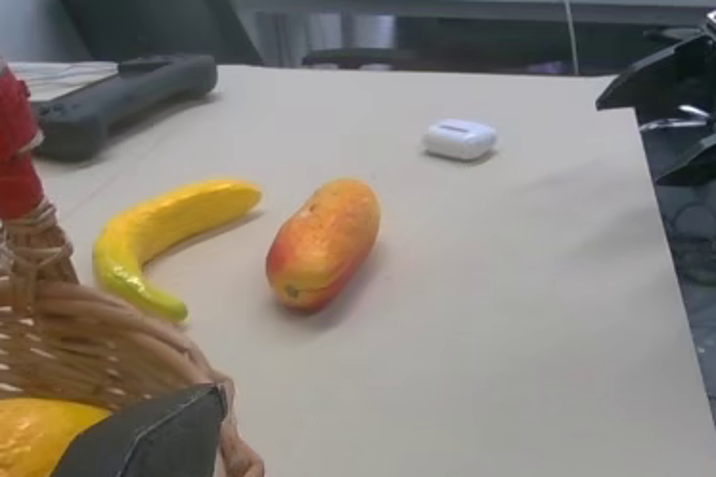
If the camera were pointing due north, would the banana be west or east of the mango?
A) west
B) east
A)
To hold on to the banana with a single half-width crop, which side should I cut away, right or left?
A) right
B) left
A)
